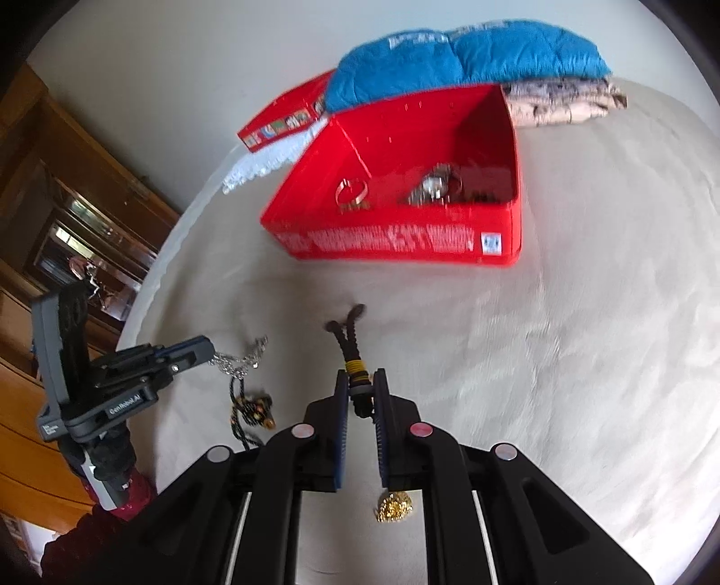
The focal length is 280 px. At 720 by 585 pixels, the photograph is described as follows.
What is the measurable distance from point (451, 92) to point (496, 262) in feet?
0.80

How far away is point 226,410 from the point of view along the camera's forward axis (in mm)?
264

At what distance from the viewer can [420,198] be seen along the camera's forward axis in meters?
0.26

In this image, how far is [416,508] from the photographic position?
150mm

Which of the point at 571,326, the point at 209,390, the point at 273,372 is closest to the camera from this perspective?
the point at 571,326

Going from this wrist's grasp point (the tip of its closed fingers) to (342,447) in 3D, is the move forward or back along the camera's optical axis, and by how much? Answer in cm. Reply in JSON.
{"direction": "back", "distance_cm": 5.4}

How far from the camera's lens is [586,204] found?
0.18 meters

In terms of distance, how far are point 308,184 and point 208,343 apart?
9.17 inches

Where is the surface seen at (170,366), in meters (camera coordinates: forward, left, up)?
(0.175, 0.148, -0.046)

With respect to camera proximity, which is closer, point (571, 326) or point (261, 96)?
point (571, 326)

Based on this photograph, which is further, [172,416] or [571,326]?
[172,416]

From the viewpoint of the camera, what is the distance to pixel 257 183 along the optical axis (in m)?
0.51

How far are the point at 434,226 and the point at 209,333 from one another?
31.3 centimetres

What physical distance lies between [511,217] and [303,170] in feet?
0.85

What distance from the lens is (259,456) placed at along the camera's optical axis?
2.61 inches

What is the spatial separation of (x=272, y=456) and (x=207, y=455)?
0.79 inches

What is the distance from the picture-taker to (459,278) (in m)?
0.22

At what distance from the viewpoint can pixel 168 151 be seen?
929mm

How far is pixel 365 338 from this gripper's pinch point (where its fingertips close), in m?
0.10

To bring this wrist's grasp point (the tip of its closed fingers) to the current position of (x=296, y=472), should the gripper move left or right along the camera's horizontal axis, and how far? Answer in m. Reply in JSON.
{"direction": "left", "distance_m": 0.019}

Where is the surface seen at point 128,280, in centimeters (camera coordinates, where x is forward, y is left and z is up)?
(328.7, 372.8, 42.6)

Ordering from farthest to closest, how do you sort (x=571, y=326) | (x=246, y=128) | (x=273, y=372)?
1. (x=246, y=128)
2. (x=273, y=372)
3. (x=571, y=326)

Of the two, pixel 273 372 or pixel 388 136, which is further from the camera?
pixel 388 136

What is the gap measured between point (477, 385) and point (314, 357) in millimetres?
141

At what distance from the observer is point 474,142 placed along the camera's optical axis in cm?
28.3

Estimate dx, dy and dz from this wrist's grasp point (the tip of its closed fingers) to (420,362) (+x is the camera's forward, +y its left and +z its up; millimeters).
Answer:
(71, -43, -5)

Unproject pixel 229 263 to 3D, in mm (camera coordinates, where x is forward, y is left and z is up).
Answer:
(397, 205, 68)
